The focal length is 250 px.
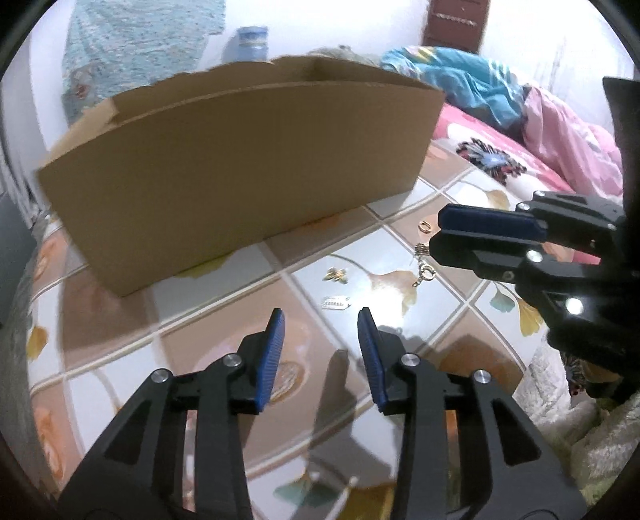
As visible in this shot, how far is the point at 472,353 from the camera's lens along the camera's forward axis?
5.31 inches

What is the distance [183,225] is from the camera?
0.130m

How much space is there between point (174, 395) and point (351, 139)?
168 millimetres

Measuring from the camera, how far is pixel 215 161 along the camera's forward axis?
0.373 ft

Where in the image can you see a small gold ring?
(425, 227)

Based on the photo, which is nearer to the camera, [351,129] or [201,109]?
[201,109]

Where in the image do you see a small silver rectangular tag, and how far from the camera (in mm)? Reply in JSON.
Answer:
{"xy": [336, 302], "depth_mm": 155}

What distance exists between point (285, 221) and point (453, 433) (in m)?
0.185

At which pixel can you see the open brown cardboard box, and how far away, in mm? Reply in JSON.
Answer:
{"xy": [239, 168], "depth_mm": 125}

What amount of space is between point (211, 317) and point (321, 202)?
115 millimetres

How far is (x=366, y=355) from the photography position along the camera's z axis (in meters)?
0.097

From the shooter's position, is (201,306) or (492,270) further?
(201,306)

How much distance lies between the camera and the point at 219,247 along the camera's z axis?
0.162 m

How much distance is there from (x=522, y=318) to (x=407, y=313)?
0.115 m

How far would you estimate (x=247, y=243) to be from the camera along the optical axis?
6.93 inches

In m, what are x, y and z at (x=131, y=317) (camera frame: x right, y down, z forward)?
(-0.131, 0.043, 0.128)

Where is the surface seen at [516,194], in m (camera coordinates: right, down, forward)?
(0.285, -0.088, 0.269)

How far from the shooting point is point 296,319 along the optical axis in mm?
145

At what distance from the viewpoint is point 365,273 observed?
17.2 centimetres

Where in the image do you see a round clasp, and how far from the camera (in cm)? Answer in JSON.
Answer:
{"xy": [423, 269], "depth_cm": 17.8}

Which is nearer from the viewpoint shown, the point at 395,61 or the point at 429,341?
the point at 429,341
